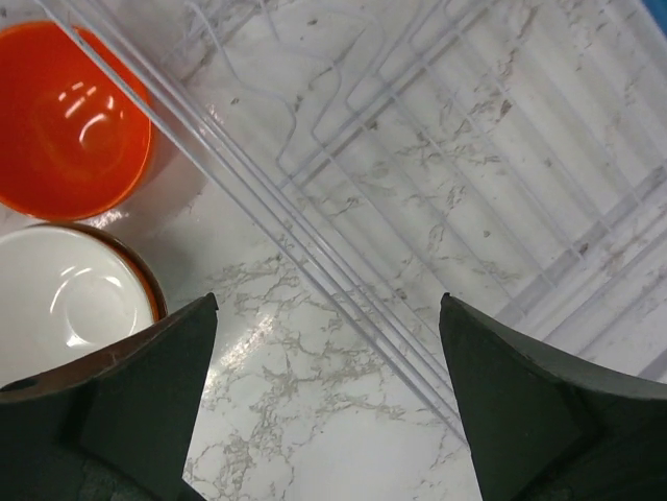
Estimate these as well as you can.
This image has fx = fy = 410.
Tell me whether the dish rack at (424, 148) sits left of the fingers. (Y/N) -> N.
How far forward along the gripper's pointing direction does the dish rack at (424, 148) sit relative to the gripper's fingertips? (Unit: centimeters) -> The dish rack at (424, 148) is 17.4 cm ahead.
